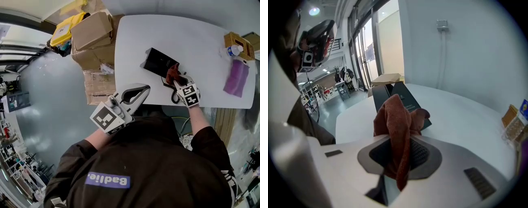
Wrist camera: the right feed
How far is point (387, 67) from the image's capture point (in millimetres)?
1186

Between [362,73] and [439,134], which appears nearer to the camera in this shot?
[439,134]

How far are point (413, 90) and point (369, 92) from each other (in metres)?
0.551

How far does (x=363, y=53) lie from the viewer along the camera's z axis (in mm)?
1381

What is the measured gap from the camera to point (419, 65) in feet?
1.572

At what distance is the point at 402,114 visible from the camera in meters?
0.095

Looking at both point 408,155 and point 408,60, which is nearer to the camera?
point 408,155

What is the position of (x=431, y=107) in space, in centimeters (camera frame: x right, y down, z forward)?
(15.0, 2.2, 26.4)

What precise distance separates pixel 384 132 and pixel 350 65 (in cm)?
386.8

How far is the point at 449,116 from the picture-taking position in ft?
0.676

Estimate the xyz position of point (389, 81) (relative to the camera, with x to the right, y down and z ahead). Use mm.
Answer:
(-89, -192, 532)

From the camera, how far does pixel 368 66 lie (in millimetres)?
1555

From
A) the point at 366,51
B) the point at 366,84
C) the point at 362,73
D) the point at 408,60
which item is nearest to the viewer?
the point at 408,60

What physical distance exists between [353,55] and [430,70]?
130.66 inches

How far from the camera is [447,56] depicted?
0.309m

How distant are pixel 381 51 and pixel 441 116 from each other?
1.529 metres

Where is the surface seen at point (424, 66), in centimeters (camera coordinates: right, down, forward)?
(21.5, -31.9, 45.8)

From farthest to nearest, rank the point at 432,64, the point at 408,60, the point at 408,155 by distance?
the point at 408,60 → the point at 432,64 → the point at 408,155

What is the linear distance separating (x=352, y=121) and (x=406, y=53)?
663 mm

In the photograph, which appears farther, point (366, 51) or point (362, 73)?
point (362, 73)

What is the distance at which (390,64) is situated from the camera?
1.077 metres

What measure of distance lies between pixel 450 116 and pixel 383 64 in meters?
1.455

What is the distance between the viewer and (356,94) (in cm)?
256.7
